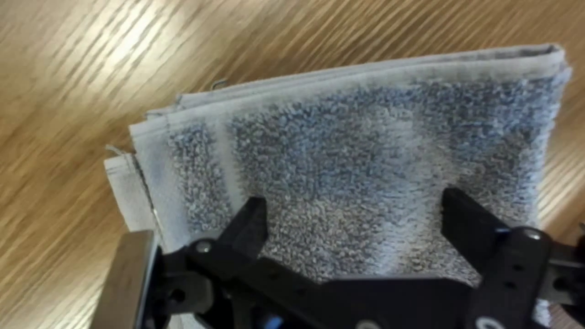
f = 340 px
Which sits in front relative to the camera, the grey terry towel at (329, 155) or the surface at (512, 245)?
the surface at (512, 245)

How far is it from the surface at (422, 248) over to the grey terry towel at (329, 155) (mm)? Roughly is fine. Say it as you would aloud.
sixty-nine millimetres

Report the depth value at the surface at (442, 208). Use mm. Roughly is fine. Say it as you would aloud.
one hundred fifty-eight millimetres

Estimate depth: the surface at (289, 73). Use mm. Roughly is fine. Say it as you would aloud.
one hundred fifty millimetres

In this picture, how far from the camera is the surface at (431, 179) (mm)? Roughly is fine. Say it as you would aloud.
one hundred fifty-seven millimetres

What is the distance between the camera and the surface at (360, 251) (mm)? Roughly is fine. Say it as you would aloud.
one hundred sixty-eight millimetres

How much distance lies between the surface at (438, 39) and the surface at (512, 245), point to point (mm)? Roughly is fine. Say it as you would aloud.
ninety-two millimetres

